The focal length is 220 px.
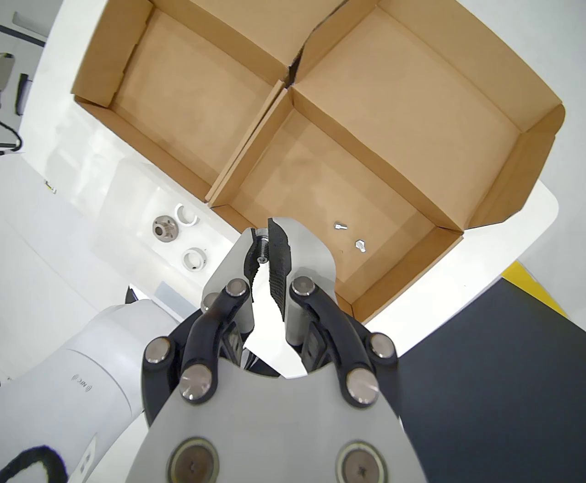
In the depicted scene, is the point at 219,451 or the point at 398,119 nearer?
the point at 219,451

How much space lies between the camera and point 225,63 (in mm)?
360

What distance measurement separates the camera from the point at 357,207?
1.212ft

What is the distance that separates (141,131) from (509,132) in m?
0.63

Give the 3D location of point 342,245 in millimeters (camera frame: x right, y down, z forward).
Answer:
(110, 21, 390)

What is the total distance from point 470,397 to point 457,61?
1084 mm

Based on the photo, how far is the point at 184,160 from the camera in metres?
0.41

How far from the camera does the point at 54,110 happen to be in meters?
0.46

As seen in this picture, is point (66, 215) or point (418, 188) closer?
point (418, 188)

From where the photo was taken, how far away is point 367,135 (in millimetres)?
286

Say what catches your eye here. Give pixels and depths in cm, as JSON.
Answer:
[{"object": "small silver screw", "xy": [261, 247], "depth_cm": 12.6}]

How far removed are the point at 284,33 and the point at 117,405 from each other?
0.68m

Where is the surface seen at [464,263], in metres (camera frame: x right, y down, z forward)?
(0.312, 0.050, 0.350)

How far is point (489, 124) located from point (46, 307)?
2.71m

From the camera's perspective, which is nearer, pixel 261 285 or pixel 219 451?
pixel 219 451

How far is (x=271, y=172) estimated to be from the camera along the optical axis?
387 mm

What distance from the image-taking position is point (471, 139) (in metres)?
0.30

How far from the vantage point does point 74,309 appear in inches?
62.94
